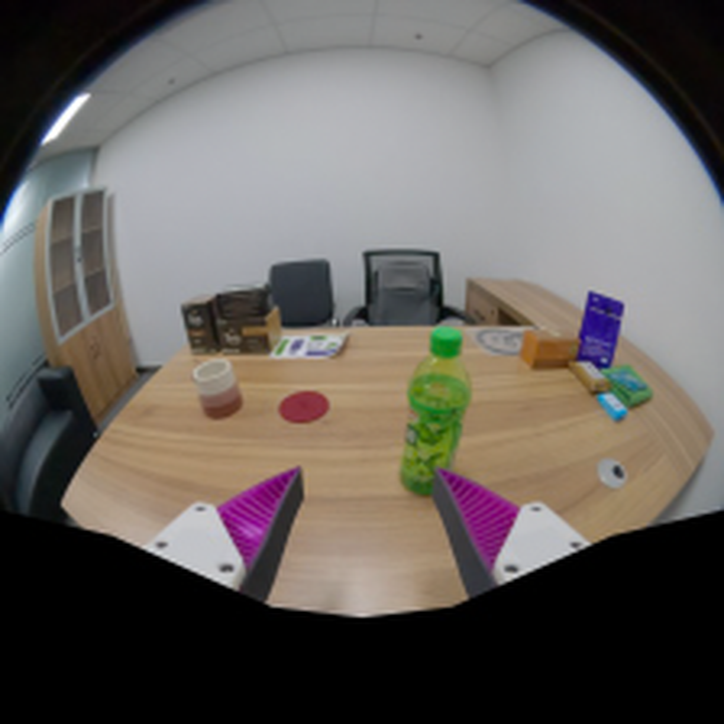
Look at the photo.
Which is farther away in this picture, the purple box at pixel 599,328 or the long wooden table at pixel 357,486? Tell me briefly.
The purple box.

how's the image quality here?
it's a bit soft and low-res, with strong fisheye distortion and black areas around the edges.

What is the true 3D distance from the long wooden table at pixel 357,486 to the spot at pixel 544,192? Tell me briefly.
It's about 67 inches.

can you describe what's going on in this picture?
a gripper with two pink-and-grey fingers is reaching over a wooden table in a small office. there's a bottle of green drink, a cup, a flat red disc and several boxes and packets on the table. two dark chairs sit behind it, and there's a cabinet off to the left.

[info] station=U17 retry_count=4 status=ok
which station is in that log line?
the station is U17.

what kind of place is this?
it looks like a small office or meeting room with plain white walls.

